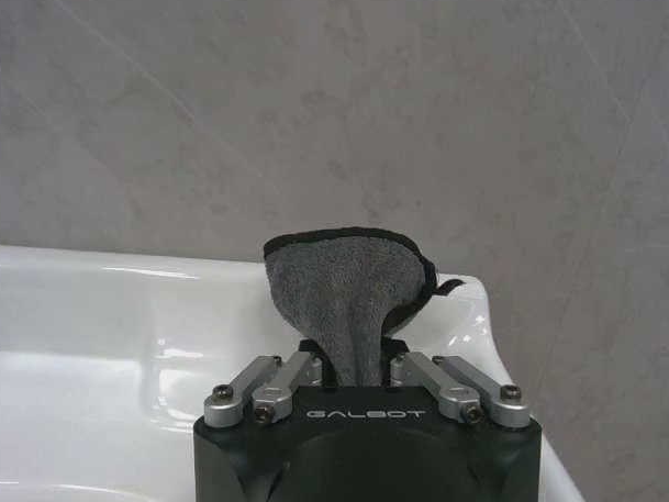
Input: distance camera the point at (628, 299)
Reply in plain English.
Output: Estimated at 31.8 cm.
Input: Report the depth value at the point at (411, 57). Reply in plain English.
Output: Roughly 24.5 cm.
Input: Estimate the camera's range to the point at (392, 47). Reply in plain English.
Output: It's about 24.2 cm away.
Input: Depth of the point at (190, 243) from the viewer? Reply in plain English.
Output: That's 28.2 cm.
